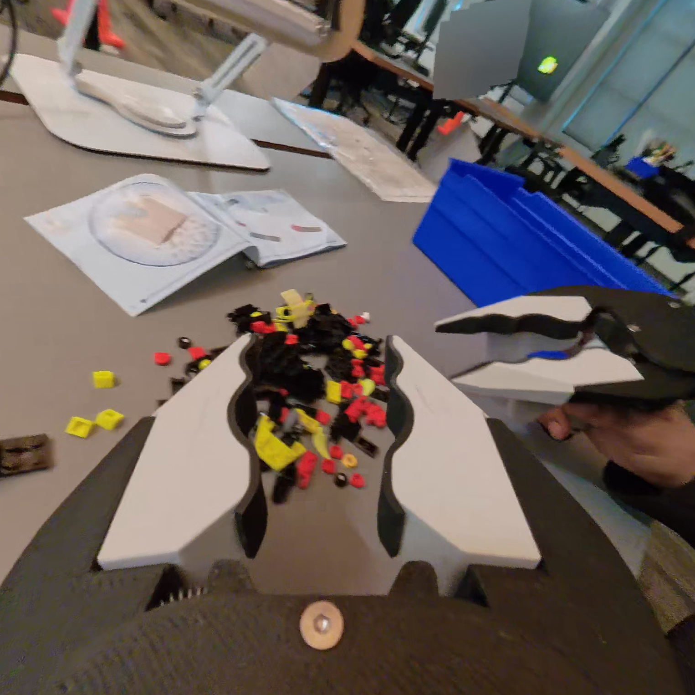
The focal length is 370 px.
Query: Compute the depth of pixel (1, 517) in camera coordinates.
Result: Looks like 0.128 m.
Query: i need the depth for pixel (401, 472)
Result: Somewhere near 0.077 m.
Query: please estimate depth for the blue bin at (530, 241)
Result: Roughly 0.396 m.
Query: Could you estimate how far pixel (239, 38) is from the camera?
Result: Somewhere near 4.086 m.
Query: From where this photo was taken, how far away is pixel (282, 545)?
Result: 0.169 m, roughly.
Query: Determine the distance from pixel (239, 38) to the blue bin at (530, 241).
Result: About 5.017 m, straight-line.
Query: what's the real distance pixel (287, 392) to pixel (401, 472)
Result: It's about 0.158 m.
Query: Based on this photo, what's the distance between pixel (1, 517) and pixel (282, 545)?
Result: I'd say 0.113 m.
